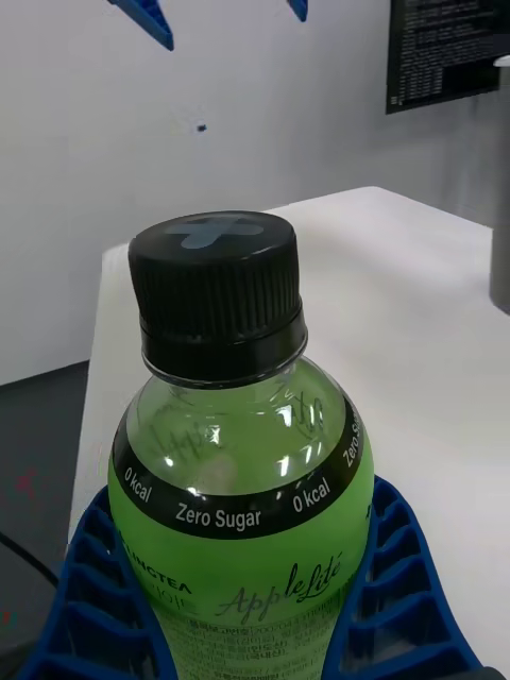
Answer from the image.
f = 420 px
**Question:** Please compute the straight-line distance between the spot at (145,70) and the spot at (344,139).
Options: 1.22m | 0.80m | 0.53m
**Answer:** 0.80m

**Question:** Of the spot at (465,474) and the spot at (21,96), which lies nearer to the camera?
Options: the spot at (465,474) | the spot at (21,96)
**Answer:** the spot at (465,474)

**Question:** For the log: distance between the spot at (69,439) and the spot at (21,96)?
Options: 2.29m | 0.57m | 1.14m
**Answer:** 1.14m

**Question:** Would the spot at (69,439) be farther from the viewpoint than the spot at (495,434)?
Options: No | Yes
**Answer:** Yes

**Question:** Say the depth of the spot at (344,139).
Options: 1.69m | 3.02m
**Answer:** 1.69m

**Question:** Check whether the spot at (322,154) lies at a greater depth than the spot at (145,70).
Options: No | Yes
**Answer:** Yes

